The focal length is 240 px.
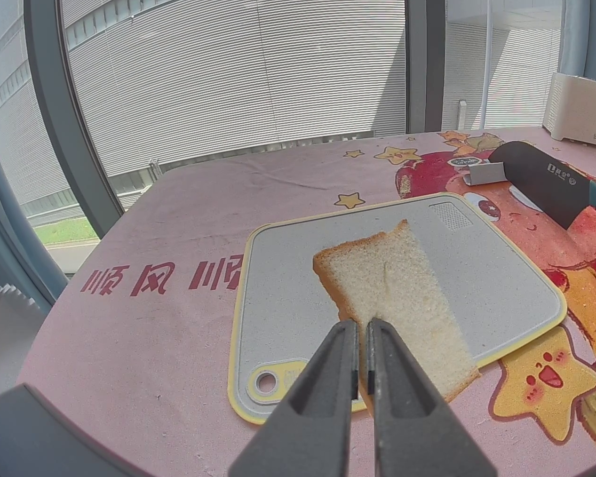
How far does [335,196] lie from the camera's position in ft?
1.036

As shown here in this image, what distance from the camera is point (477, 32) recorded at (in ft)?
1.624

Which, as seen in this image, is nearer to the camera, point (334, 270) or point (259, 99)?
point (334, 270)

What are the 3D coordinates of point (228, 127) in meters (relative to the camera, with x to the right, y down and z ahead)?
(-0.267, -0.392, 0.848)

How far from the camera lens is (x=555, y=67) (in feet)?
1.562

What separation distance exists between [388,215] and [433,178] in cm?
11.9

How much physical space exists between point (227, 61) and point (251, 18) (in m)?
0.161

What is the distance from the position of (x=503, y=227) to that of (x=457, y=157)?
0.655ft

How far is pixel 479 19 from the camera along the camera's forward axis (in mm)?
465

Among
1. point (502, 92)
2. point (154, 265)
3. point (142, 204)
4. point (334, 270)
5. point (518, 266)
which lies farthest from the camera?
point (502, 92)

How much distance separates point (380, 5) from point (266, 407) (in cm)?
93.8

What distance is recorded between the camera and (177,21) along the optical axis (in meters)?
0.609

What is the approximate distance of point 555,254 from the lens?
0.157 m

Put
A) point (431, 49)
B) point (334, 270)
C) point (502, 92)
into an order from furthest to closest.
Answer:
point (502, 92), point (431, 49), point (334, 270)

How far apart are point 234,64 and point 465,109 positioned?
84.0 cm

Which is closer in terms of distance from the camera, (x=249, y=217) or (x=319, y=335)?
(x=319, y=335)

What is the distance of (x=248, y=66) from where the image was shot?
0.699 metres

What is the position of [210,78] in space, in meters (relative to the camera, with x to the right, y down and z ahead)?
(-0.323, -0.524, 0.733)

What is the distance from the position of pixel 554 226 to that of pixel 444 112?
2.361 ft

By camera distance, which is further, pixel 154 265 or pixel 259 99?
pixel 259 99

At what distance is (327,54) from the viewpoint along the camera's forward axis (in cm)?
65.3

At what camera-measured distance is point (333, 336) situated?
82mm

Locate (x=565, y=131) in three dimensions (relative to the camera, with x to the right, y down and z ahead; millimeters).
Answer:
(593, -224, 310)
